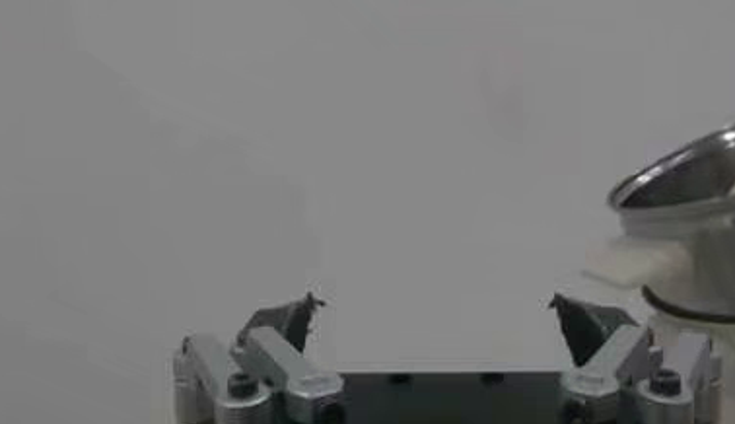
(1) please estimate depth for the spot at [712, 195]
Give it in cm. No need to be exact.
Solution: 49 cm
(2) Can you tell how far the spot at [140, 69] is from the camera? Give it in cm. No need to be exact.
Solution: 63 cm
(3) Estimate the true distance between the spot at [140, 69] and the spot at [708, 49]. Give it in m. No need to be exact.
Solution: 0.63 m
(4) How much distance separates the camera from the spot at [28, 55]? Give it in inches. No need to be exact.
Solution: 24 in
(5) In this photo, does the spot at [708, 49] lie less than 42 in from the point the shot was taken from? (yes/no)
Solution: yes
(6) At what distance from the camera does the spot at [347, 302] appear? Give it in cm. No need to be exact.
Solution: 67 cm
